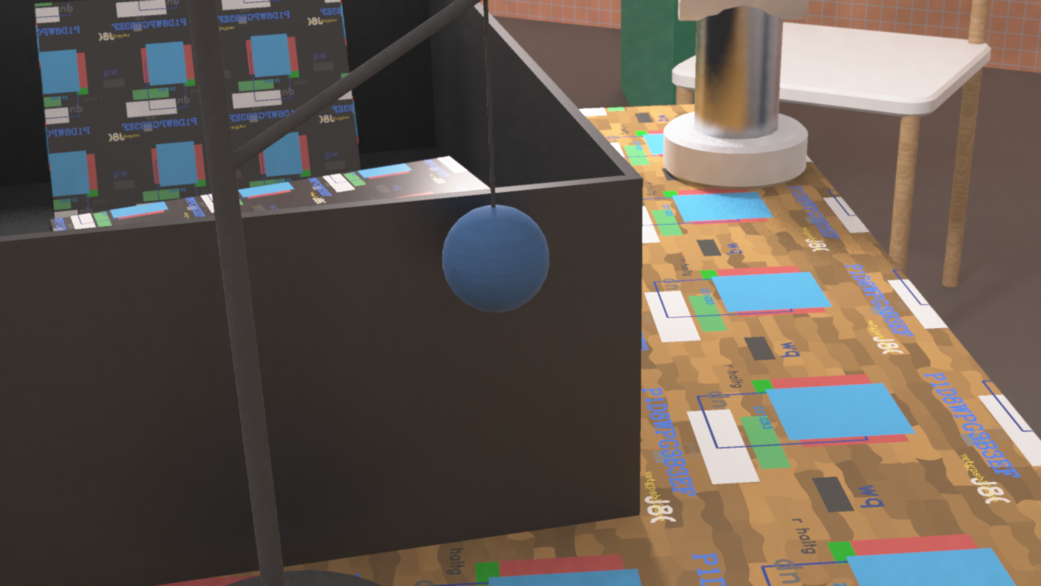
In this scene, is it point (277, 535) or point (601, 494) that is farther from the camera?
point (601, 494)

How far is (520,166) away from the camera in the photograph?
2.665 feet

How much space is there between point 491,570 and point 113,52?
0.507 m

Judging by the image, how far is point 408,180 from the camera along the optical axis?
654mm

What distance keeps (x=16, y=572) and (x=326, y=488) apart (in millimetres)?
138

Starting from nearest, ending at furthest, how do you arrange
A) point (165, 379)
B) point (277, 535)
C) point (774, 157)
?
point (277, 535), point (165, 379), point (774, 157)

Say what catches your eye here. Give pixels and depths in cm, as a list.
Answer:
- ball (495, 258): 51.8 cm

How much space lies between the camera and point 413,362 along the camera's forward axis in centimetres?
58.8

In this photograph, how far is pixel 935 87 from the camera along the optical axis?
2102 millimetres

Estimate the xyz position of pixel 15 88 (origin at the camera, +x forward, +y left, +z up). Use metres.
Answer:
(1.083, 0.405, 0.164)

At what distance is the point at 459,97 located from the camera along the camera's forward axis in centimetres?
101.7

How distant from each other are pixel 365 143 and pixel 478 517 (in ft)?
1.949

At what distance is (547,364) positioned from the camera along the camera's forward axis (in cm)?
60.3

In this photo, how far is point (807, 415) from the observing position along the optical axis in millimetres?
730

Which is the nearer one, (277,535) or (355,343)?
(277,535)

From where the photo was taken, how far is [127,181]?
917mm

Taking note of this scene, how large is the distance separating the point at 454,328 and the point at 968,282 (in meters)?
2.145

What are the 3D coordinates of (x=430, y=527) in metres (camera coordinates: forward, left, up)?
(0.623, 0.042, -0.108)
